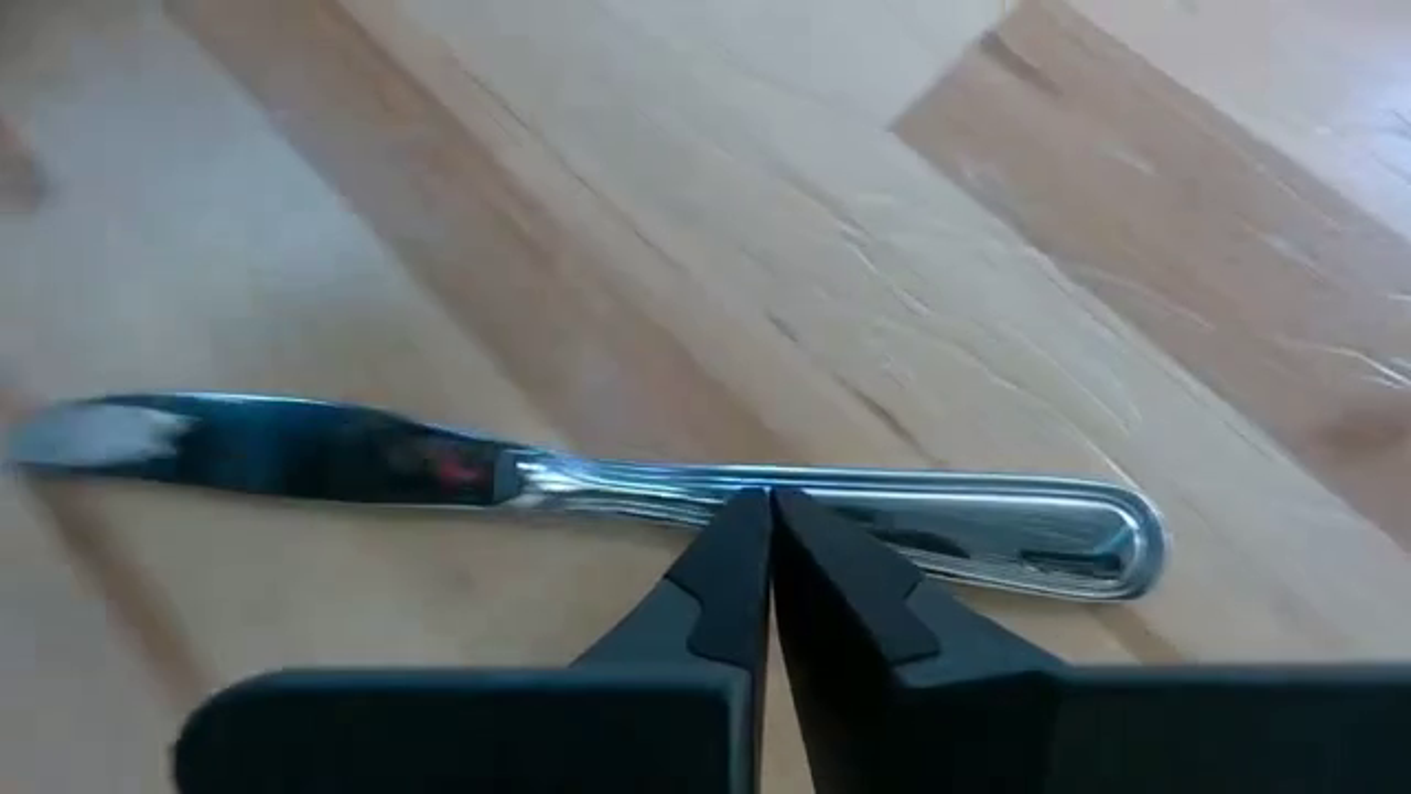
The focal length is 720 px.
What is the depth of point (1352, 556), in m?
0.117
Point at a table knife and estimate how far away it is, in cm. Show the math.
Position in the image: (598, 484)
Edge pixels: (28, 423), (1164, 549)
Size in the image = √((1164 − 28)² + (549 − 423)²) = 1143 px
Real size ≈ 22.1 cm
Distance from the camera = focal length × real size ÷ size in the image = 720 × 22.1 ÷ 1143 = 13.9 cm
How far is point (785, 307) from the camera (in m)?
0.135
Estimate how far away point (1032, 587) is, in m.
0.120
